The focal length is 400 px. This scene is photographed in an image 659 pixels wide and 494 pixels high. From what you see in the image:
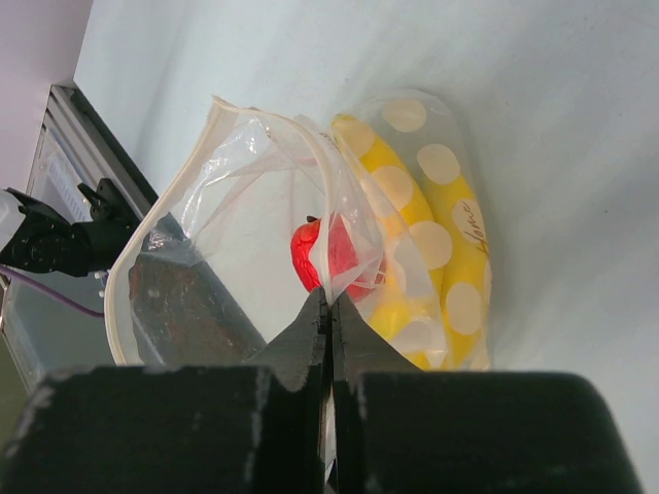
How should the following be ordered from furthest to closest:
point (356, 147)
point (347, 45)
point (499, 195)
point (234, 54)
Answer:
point (234, 54) → point (347, 45) → point (499, 195) → point (356, 147)

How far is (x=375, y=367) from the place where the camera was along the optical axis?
0.077 m

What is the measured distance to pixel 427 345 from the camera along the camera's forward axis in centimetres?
21.9

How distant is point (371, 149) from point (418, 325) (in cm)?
10.3

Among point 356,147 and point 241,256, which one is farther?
point 241,256

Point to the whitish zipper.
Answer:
(170, 206)

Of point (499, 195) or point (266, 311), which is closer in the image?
point (499, 195)

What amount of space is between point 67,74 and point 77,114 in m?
0.073

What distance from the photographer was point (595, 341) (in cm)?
24.7

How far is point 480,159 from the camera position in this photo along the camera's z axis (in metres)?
0.277

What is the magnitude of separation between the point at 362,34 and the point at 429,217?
179 millimetres

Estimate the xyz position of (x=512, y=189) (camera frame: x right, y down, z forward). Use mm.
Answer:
(119, -40, 267)

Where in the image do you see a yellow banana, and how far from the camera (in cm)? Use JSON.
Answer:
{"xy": [454, 257], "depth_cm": 23.8}

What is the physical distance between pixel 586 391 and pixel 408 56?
0.310m

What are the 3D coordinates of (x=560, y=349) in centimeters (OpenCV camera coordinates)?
(14.7, 6.5, 25.9)

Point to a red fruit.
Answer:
(304, 251)

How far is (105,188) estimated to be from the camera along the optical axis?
0.552m

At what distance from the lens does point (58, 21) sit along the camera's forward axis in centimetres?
56.6

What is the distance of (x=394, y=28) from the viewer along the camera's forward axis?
0.992ft

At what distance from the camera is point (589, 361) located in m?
0.250
